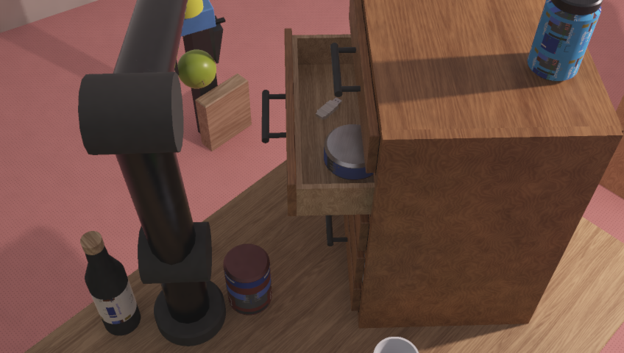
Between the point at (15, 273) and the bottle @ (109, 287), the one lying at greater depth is the point at (15, 273).
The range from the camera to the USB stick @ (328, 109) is 109.4 centimeters.
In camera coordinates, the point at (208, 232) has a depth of 105.1 centimeters.
